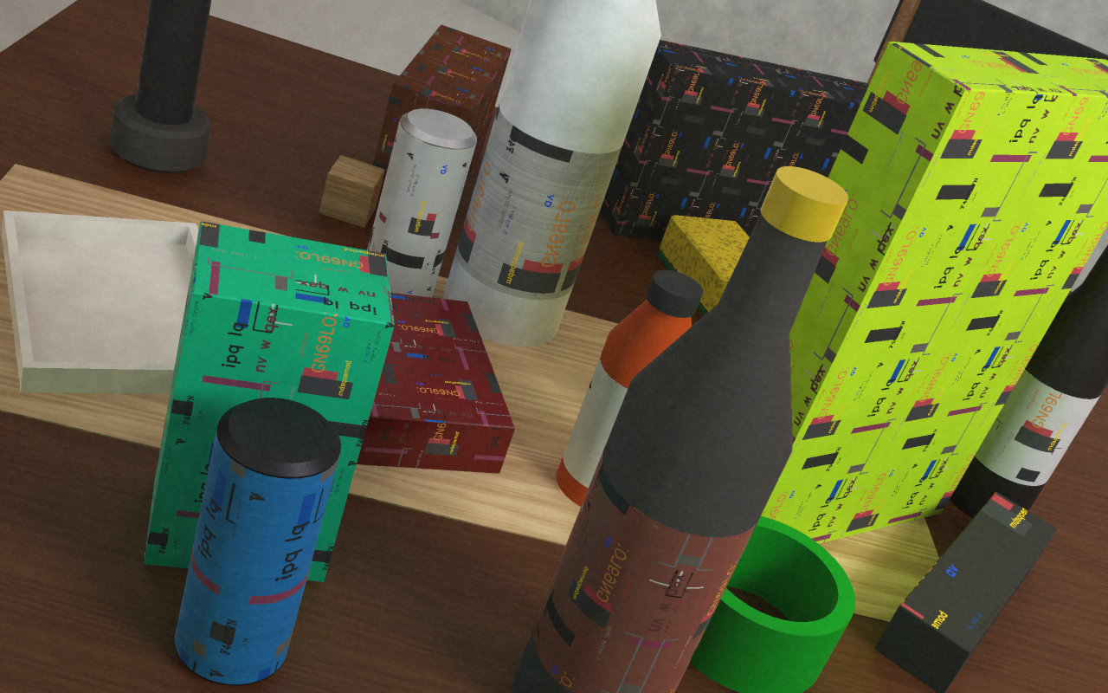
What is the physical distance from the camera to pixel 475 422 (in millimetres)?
782

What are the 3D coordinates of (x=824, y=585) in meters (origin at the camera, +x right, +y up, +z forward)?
(0.153, -0.135, 0.746)

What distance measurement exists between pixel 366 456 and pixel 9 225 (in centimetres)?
28.7

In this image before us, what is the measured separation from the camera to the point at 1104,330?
2.796ft

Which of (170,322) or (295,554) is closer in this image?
(295,554)

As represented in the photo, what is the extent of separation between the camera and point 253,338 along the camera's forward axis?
23.52 inches

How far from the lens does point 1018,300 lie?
79.6 cm

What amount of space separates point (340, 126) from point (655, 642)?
693 millimetres

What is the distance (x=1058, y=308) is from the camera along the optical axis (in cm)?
83.1

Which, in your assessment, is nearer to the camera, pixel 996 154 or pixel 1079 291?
pixel 996 154

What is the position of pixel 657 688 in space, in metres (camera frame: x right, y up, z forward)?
(0.048, -0.159, 0.616)

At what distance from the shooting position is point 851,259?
70.8 centimetres

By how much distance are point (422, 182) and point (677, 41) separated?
3.06 m

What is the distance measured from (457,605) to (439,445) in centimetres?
11.3

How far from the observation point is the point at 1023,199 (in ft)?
2.40

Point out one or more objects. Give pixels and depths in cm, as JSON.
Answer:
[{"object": "box", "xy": [937, 275], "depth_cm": 73.0}]

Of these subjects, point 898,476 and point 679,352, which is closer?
point 679,352

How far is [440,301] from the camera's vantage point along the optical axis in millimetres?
887
